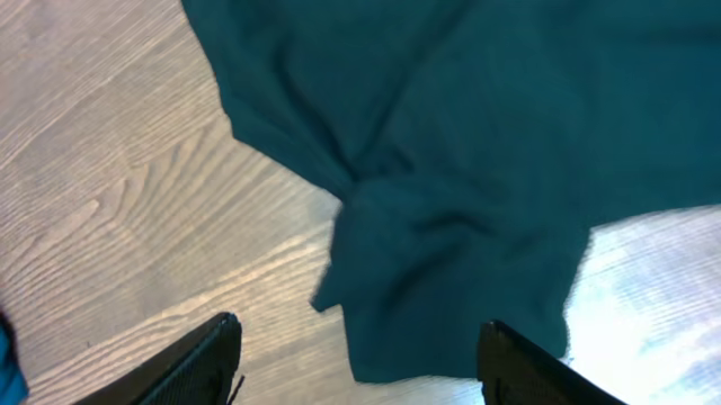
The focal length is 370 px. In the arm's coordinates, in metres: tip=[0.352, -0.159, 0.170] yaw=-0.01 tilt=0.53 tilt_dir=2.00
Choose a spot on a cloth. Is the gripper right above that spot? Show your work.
Cloth: at (501, 123)
Going straight down, the gripper lands at: (417, 255)
Error right in the picture ~ 0.055 m
Error up in the picture ~ 0.092 m
Picture right, in the arm's axes = (cos(yaw), sin(yaw)) = (cos(-0.01), sin(-0.01)) = (1.000, -0.010)
Picture up, in the arm's axes = (-sin(yaw), cos(yaw)) = (0.010, 1.000)
Move = error right * picture right + error up * picture up = 0.055 * (1.000, -0.010) + 0.092 * (0.010, 1.000) = (0.056, 0.091) m
Goal = tip + move = (0.352, -0.159) + (0.056, 0.091) = (0.408, -0.068) m
Length of the move = sqrt(0.056**2 + 0.091**2) = 0.107 m
Lined up (within 0.02 m)? 0.107 >= 0.02, so no
